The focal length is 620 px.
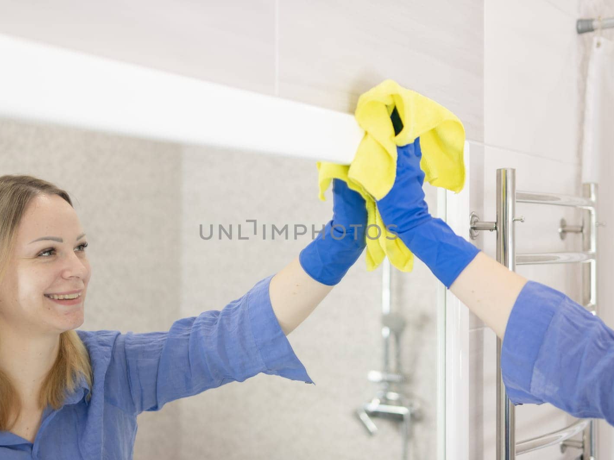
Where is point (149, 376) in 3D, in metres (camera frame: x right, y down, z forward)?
(-0.21, 0.20, 0.84)

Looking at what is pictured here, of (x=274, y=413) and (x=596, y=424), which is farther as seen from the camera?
(x=596, y=424)

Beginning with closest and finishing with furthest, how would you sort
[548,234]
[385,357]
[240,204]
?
[240,204]
[385,357]
[548,234]

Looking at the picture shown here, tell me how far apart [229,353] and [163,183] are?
296 mm

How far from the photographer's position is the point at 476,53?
1.26 meters

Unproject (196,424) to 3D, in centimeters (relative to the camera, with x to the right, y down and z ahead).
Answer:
(-14, 24, 77)

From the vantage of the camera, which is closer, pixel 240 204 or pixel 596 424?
pixel 240 204

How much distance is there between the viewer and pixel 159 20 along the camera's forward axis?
706 millimetres

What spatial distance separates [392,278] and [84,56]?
0.63m

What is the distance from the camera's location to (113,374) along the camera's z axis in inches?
34.4

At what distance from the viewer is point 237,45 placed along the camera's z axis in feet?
2.59

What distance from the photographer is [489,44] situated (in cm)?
130

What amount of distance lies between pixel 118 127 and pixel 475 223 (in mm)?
809

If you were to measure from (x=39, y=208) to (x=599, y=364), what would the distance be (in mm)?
642

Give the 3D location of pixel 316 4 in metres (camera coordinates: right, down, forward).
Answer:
(0.01, -0.33, 0.90)

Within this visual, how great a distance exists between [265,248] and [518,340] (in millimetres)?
354

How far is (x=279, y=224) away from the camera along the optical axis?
878 mm

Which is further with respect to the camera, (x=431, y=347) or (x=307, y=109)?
(x=431, y=347)

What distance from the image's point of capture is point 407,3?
1.07m

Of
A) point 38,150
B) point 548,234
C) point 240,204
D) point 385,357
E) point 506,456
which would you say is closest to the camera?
point 38,150

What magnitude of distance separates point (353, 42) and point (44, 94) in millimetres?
525

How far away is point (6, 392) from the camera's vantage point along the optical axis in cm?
72

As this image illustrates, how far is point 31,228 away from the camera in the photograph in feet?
2.24
